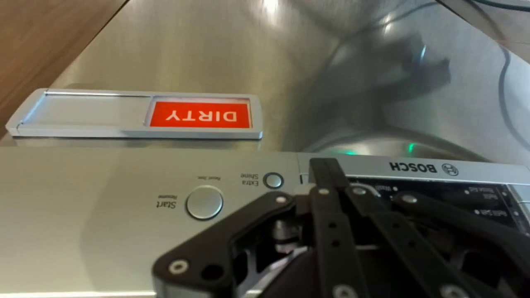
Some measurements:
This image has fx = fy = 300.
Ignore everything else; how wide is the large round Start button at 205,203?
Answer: 0.022 metres.
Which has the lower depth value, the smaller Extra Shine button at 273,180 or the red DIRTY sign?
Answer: The smaller Extra Shine button.
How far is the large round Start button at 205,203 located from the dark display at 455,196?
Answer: 0.165 metres.
